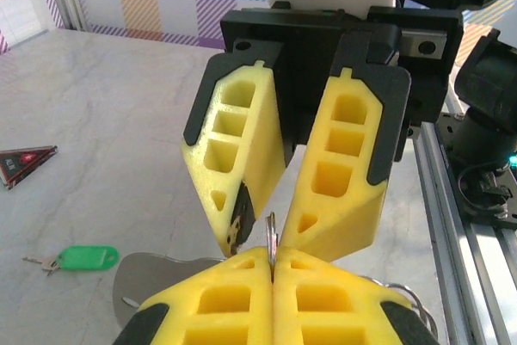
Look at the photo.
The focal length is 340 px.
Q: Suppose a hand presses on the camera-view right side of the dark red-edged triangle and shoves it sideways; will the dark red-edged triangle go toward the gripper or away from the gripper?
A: Away from the gripper
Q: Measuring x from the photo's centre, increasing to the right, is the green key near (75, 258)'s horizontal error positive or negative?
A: Negative
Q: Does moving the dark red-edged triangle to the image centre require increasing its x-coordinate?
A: Yes
